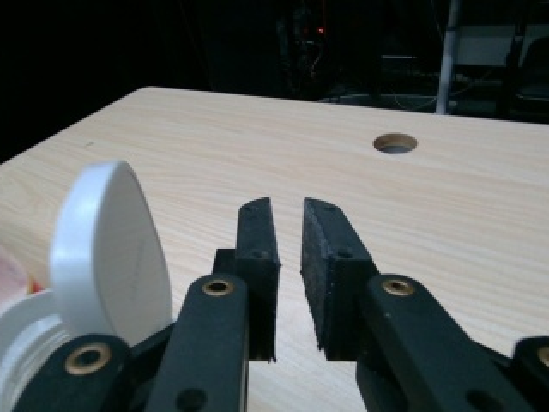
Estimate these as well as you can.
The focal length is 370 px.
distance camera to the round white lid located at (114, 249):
0.117 m
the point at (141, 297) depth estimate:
0.129 m
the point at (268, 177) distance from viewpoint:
0.425 m
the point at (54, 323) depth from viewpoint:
0.193 m
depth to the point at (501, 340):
0.243 m
